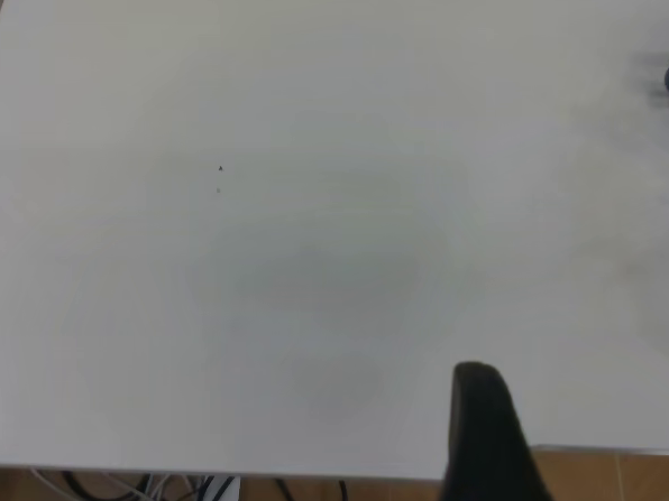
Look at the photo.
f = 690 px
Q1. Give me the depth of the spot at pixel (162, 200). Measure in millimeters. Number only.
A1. 546

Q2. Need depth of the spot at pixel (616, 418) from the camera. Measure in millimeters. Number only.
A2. 465

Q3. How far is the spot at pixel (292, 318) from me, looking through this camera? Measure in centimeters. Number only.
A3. 50.0

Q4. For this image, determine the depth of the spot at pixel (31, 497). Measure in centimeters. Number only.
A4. 149.2

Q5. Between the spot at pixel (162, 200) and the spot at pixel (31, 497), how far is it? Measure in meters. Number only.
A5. 1.214

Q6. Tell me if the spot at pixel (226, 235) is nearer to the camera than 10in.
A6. No.

